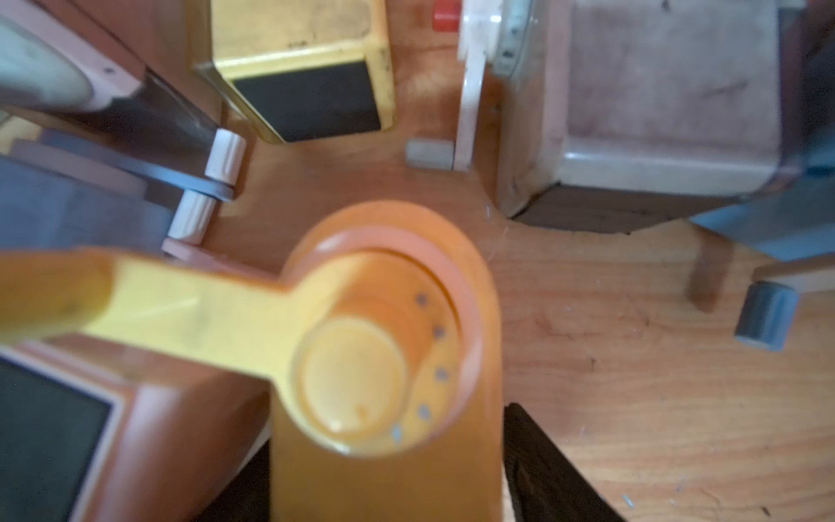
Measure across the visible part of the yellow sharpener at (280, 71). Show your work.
True span: about 5.8 cm
Endpoints: (197, 71), (392, 71)
Span in the image = 392 - 197 = 195 px
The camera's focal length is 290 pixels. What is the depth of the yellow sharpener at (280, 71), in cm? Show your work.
Distance from the camera = focal length * true span / span in the image = 290 * 5.8 / 195 = 8.6 cm
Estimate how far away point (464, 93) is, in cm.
10.3
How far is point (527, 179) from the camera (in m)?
0.080
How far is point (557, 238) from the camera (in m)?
0.118
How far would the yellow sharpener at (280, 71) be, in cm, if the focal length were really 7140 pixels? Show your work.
Distance from the camera = focal length * true span / span in the image = 7140 * 5.8 / 195 = 212.4 cm
